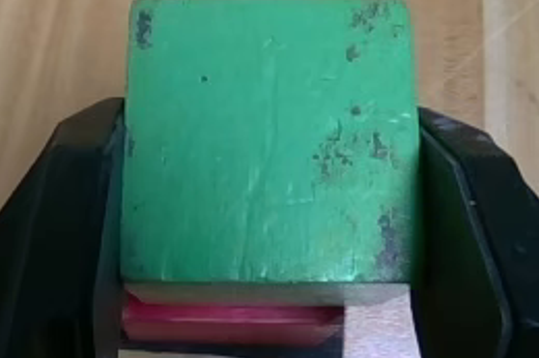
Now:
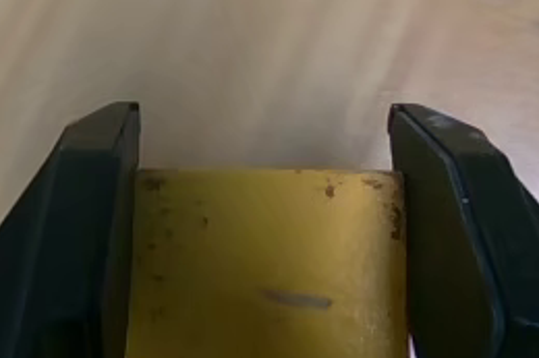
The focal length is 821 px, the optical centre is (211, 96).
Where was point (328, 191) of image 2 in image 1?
moved
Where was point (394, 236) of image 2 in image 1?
moved
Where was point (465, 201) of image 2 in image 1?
on the gripper
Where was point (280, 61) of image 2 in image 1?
out of view
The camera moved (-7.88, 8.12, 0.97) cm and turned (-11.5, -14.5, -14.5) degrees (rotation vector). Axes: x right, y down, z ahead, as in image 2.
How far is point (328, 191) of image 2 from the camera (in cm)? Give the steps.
Match in image 1: it moved, so can't triangulate
Depth: about 10.8 cm
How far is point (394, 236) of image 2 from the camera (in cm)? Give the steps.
Match in image 1: it moved, so can't triangulate
Depth: about 10.9 cm
